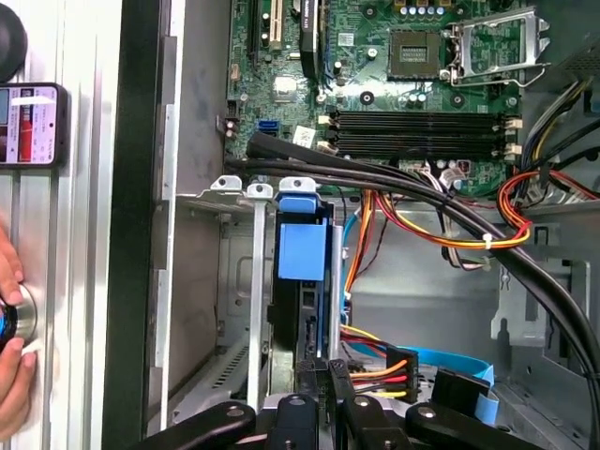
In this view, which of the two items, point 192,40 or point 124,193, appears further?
point 192,40

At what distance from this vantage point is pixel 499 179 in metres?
0.303

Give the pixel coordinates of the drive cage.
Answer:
(246,282)

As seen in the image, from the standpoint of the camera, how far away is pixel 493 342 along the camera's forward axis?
0.316 m

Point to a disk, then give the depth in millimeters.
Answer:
(302,244), 174 millimeters

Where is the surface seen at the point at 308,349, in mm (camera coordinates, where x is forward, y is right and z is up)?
(178, 4, -58)

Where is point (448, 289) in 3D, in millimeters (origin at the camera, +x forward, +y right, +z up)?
(321, 129, -52)

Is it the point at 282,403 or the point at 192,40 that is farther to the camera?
the point at 192,40

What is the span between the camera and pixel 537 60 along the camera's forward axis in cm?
28.0

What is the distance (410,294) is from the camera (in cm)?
32.3

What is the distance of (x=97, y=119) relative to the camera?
0.350 meters

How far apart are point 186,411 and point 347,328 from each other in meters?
0.100

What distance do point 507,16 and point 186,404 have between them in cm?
36.0

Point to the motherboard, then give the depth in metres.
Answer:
(394, 84), 0.311 metres

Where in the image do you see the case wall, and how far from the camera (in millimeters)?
[197, 291], 271 millimeters

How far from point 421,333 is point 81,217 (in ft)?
1.087

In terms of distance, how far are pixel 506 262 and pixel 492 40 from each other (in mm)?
196

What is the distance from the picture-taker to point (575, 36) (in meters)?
0.248

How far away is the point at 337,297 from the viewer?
0.183 meters

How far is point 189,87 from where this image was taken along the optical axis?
9.71 inches

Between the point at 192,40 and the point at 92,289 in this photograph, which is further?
the point at 92,289
